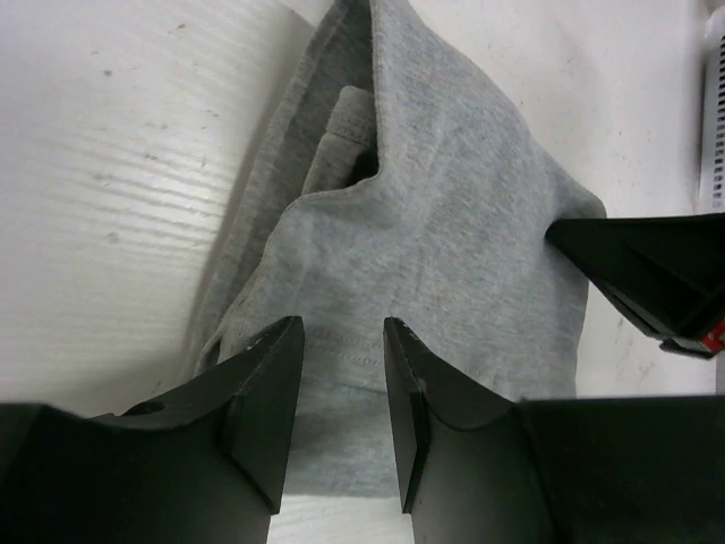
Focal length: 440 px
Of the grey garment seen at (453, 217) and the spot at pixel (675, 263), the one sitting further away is the spot at pixel (675, 263).
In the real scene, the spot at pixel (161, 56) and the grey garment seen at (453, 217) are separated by 12 cm, point to point.
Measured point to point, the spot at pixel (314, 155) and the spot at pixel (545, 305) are 16 cm apart.
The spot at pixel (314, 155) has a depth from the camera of 15 cm.
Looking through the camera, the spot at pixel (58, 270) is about 12 cm away.
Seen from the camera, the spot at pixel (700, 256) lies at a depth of 22 cm.
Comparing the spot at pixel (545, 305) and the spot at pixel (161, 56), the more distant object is the spot at pixel (545, 305).
